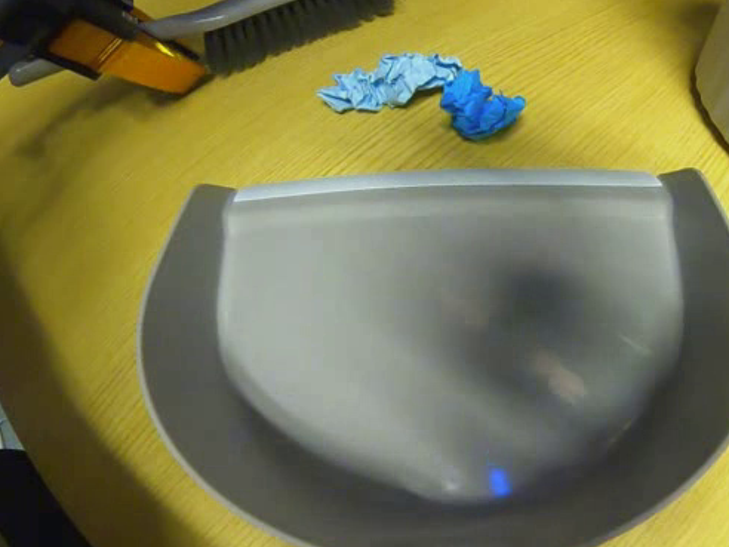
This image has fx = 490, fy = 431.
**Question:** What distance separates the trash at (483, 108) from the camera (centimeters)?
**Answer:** 23.4 centimeters.

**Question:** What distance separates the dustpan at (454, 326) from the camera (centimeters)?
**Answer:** 16.9 centimeters.

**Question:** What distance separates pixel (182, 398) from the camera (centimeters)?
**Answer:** 14.7 centimeters.

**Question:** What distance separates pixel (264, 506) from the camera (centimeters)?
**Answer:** 12.2 centimeters.

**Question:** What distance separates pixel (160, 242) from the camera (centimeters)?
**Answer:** 25.7 centimeters.

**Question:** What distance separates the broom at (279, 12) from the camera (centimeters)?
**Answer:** 29.9 centimeters.

